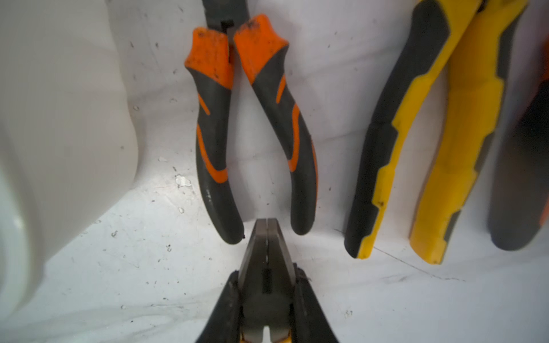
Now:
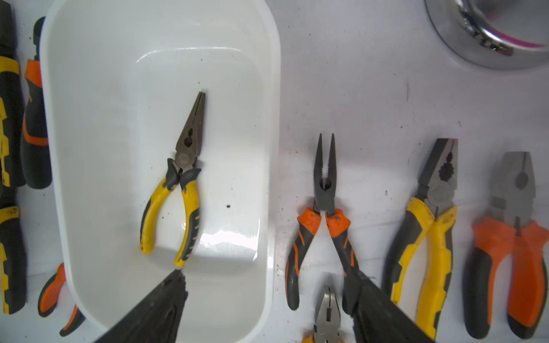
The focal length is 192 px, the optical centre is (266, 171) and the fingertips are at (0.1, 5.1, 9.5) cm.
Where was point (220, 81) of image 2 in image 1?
out of view
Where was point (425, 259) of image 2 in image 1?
[440, 125]
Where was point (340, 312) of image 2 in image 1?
[290, 242]
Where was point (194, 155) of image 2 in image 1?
out of view
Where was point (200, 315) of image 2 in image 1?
out of view
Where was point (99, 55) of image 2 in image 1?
out of view
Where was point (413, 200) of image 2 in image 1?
out of view
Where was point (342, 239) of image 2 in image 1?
[270, 83]
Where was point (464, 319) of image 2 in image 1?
[488, 222]
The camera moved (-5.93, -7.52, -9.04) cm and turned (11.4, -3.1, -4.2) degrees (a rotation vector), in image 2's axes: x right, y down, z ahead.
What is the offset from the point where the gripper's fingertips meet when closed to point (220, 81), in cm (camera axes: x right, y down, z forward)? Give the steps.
In image 1: out of view, so can't triangulate
Depth ≈ 18.2 cm
Right of the camera ≈ -4.3 cm
Down from the camera ≈ -7.9 cm
Offset = (right, down, depth) - fingertips = (-4.3, -7.9, 18.2) - (0.1, 5.1, 9.5) = (-4.4, -13.0, 8.7) cm
Between the fingers? no
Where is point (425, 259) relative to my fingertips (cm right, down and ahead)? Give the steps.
In image 1: (440, 125)
Lens distortion: small, but non-square pixels can throw off triangulation
Depth ≈ 18.5 cm
Right of the camera ≈ 15.4 cm
Down from the camera ≈ 7.9 cm
Offset = (right, down, depth) - fingertips = (15.4, 7.9, 18.5) - (0.1, 5.1, 9.5) = (15.3, 2.8, 9.0) cm
Between the fingers? no
